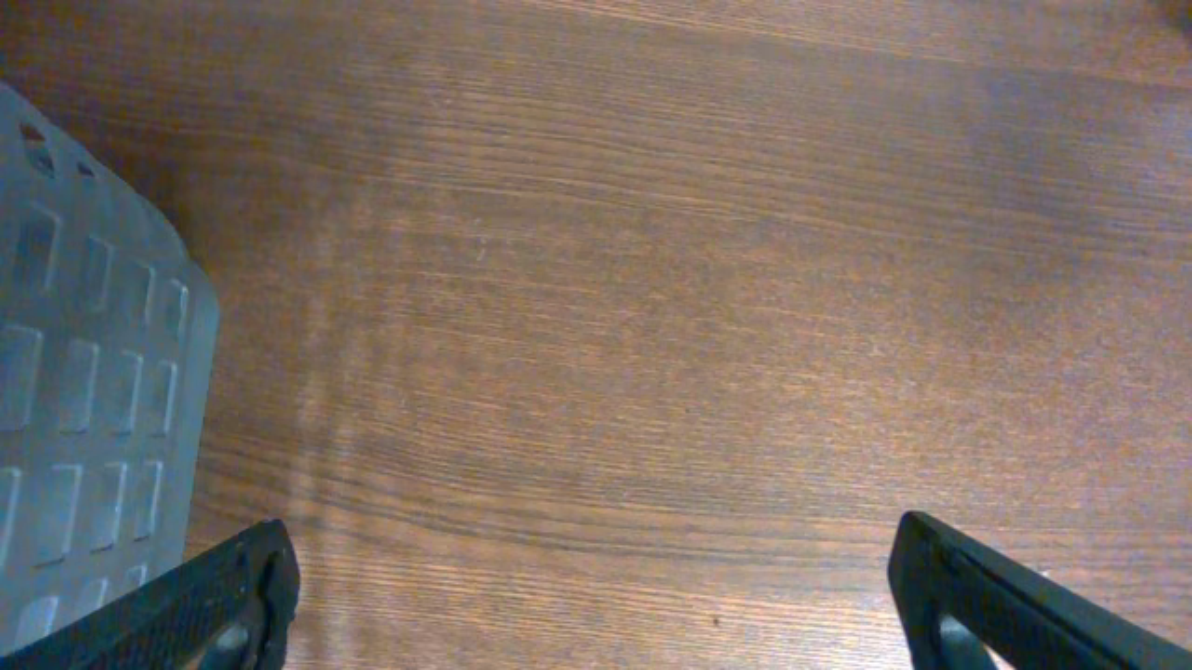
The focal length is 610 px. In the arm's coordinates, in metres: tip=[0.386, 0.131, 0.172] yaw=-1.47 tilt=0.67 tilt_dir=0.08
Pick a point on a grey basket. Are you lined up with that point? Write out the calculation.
Grey basket: pixel (108, 309)
Where the gripper would land, going straight down: (587, 495)
Offset right in the picture: about -0.162 m
Offset up in the picture: about 0.062 m
Picture right, in the arm's axes = (cos(yaw), sin(yaw)) = (cos(-1.47), sin(-1.47)) = (0.101, -0.995)
Picture up, in the arm's axes = (-sin(yaw), cos(yaw)) = (0.995, 0.101)
Move = offset right * picture right + offset up * picture up = -0.162 * (0.101, -0.995) + 0.062 * (0.995, 0.101) = (0.045, 0.167) m
New position = tip + move = (0.386, 0.131) + (0.045, 0.167) = (0.431, 0.298) m
Length of the move = sqrt(0.045^2 + 0.167^2) = 0.173 m
Lined up (within 0.02 m)? 0.173 >= 0.02, so no
